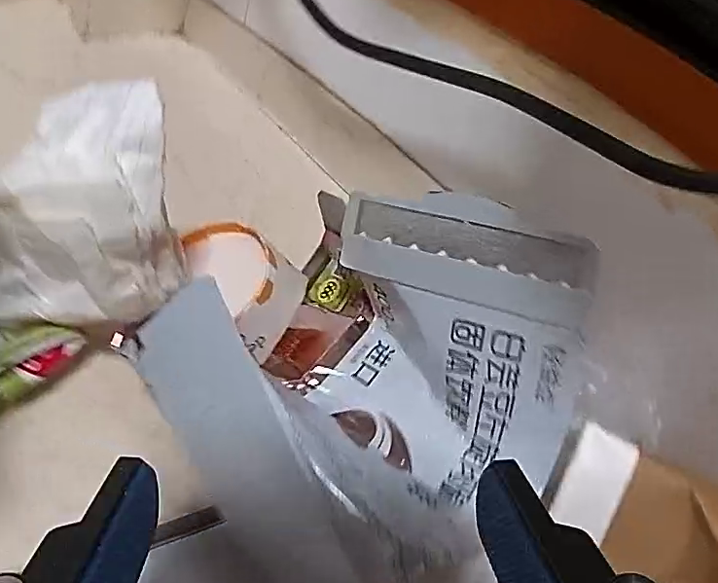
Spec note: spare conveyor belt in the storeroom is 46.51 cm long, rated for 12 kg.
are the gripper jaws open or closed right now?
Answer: open
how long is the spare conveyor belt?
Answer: 46.51 cm
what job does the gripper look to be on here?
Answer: picking up or sorting discarded packaging
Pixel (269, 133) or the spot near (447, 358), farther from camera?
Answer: pixel (269, 133)
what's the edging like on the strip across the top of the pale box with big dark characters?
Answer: jagged, sawtooth-like
